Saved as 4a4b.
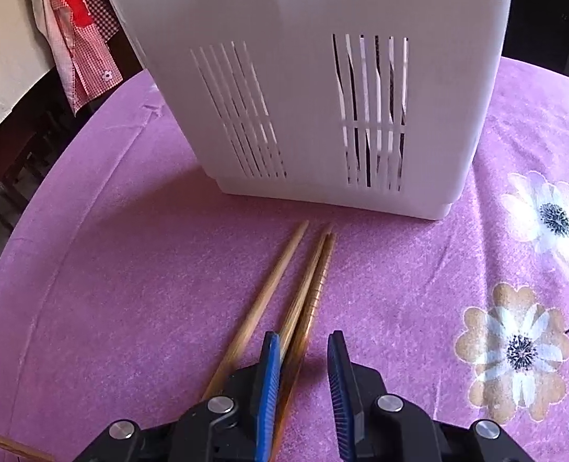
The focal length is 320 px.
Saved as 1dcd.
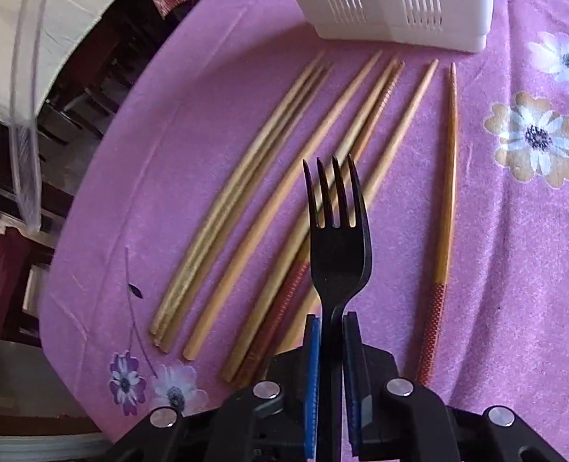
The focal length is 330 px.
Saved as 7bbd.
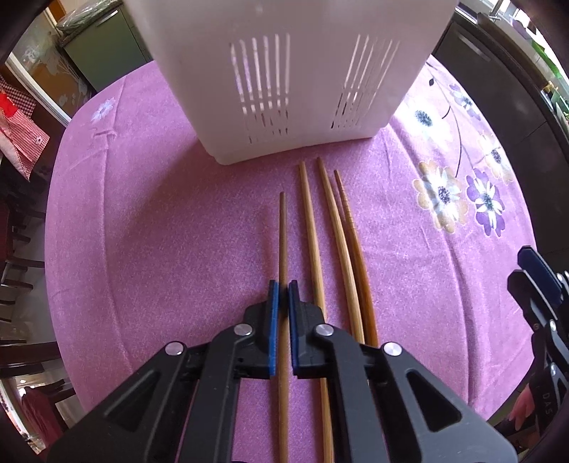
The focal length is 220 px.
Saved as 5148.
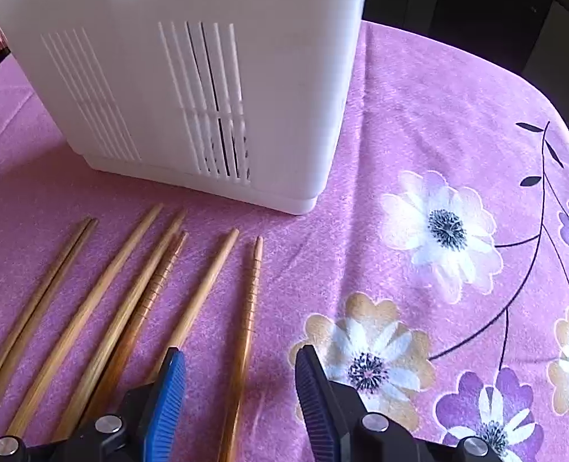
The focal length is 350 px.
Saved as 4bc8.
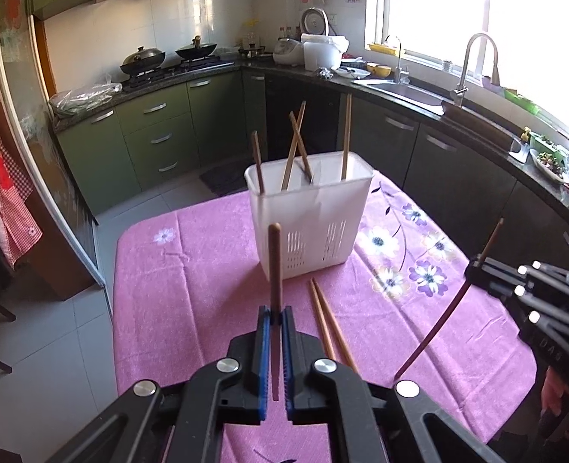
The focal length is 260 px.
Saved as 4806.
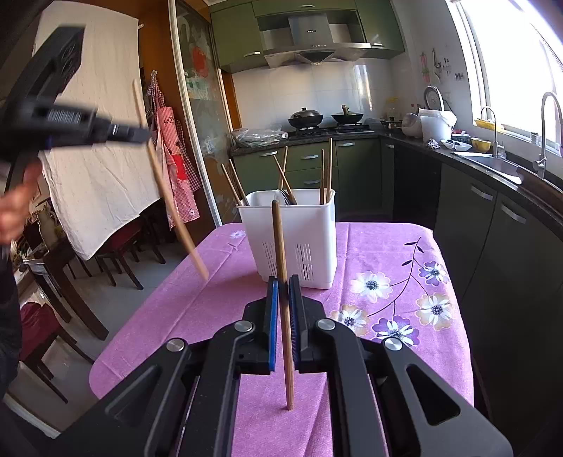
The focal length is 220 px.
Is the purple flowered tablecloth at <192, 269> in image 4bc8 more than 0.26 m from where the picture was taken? Yep.
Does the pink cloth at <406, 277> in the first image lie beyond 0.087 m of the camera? Yep.
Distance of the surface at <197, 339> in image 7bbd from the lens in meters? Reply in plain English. The image puts the surface at <197, 339> in image 7bbd at a depth of 0.128 m.
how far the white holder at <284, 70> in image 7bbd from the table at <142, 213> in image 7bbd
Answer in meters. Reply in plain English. Going straight from the white holder at <284, 70> in image 7bbd to the table at <142, 213> in image 7bbd covers 0.142 m.
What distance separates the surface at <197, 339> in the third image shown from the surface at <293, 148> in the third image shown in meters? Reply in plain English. The surface at <293, 148> in the third image shown lies at a distance from the surface at <197, 339> in the third image shown of about 0.150 m.
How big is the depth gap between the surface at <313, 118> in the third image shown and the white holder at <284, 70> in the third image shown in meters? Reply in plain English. The additional distance from the camera to the surface at <313, 118> in the third image shown, beyond the white holder at <284, 70> in the third image shown, is 0.041 m.
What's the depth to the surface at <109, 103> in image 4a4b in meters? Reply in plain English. Judging by eye, the surface at <109, 103> in image 4a4b is 0.341 m from the camera.
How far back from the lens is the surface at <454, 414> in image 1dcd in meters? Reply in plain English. Relative to the camera, the surface at <454, 414> in image 1dcd sits at a depth of 0.065 m.
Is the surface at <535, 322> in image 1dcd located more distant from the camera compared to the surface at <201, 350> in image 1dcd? Nope.
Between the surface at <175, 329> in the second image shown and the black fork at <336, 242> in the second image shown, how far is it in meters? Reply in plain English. A string stretched from the black fork at <336, 242> in the second image shown to the surface at <175, 329> in the second image shown would measure 0.132 m.
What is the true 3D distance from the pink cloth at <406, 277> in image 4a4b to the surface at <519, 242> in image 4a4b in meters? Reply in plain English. Taking depth into account, the pink cloth at <406, 277> in image 4a4b and the surface at <519, 242> in image 4a4b are 0.068 m apart.
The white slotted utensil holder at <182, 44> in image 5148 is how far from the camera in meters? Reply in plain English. The scene depth at the white slotted utensil holder at <182, 44> in image 5148 is 0.091 m.
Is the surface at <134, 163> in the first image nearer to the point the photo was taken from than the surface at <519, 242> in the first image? Nope.
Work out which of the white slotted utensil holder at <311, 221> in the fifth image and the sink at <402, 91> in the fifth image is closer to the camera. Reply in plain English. Depth-wise, of the white slotted utensil holder at <311, 221> in the fifth image and the sink at <402, 91> in the fifth image, the nearer is the white slotted utensil holder.
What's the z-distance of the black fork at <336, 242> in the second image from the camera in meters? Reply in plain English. The camera sees the black fork at <336, 242> in the second image at a depth of 0.128 m.
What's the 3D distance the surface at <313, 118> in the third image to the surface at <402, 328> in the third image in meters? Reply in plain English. The distance from the surface at <313, 118> in the third image to the surface at <402, 328> in the third image is 0.152 m.
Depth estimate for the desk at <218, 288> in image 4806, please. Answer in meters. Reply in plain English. Relative to the camera, the desk at <218, 288> in image 4806 sits at a depth of 0.411 m.
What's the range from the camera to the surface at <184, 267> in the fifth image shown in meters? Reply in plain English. Measured from the camera, the surface at <184, 267> in the fifth image shown is 0.399 m away.
